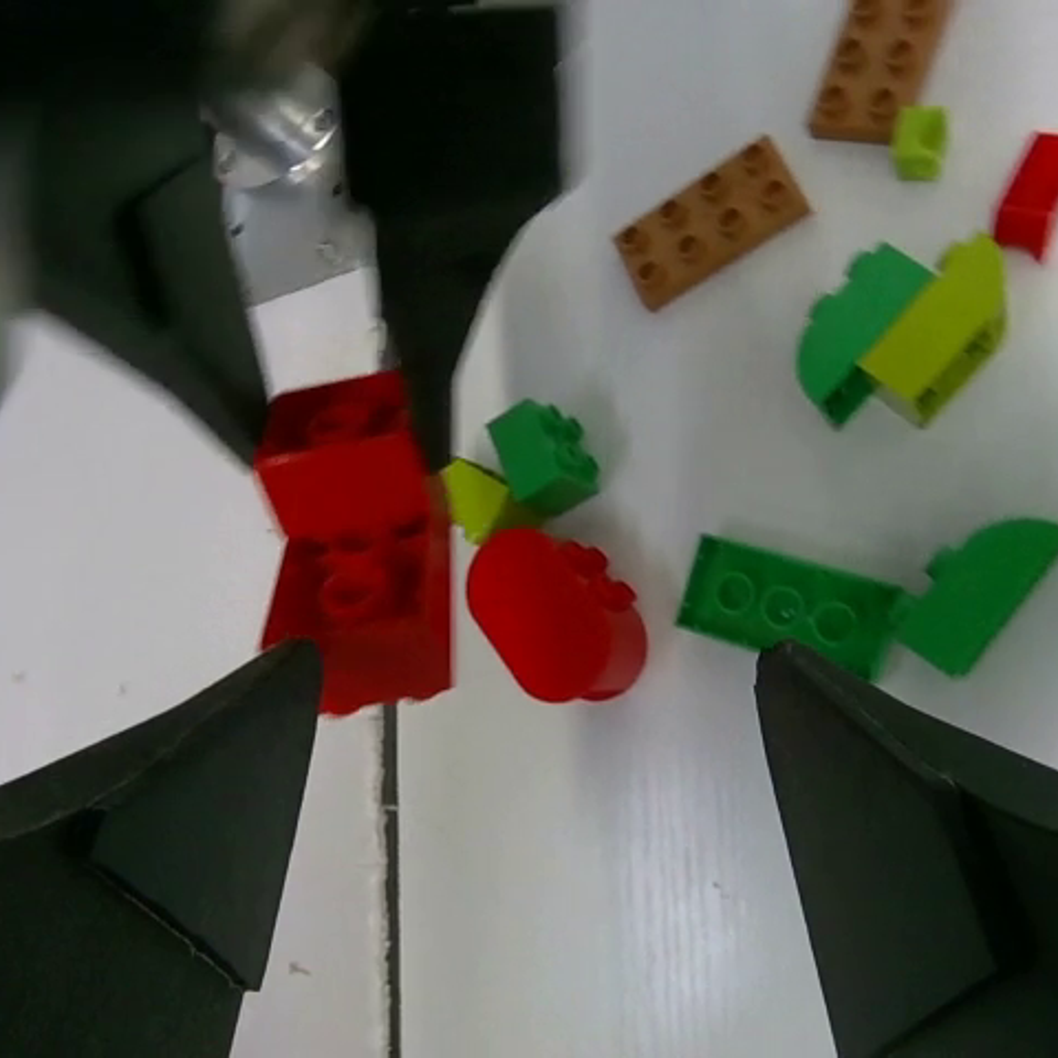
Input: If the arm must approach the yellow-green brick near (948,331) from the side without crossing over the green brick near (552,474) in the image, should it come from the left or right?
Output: Right.
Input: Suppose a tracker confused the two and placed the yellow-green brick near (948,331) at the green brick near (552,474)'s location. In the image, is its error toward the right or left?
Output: Left.
